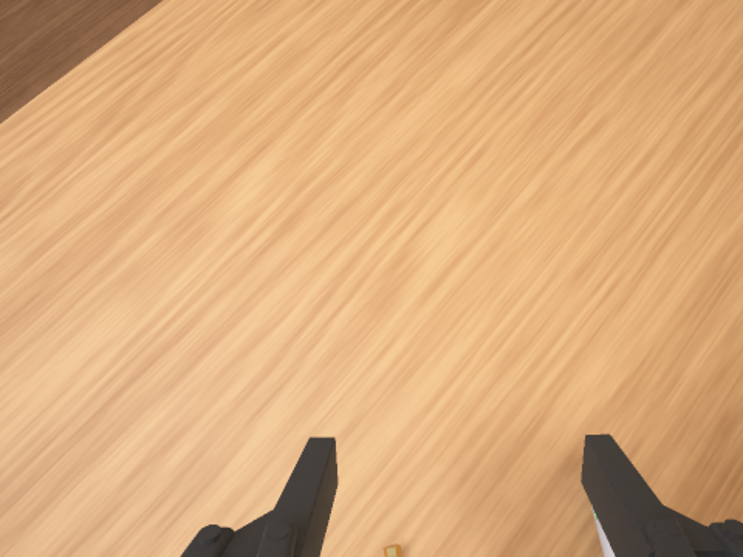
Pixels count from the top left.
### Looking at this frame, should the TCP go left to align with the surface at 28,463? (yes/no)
yes

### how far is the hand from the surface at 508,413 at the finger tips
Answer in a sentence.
From the end effector fingertips to the surface at 508,413 it is 11.5 cm.

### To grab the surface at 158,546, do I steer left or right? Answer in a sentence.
With the gripper as reference, the surface at 158,546 sits to the left.

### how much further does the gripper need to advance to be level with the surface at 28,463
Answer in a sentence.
Looking down the gripper's axis, the fingertips are behind the surface at 28,463 by 8.9 cm.

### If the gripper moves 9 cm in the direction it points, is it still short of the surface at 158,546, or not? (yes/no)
no

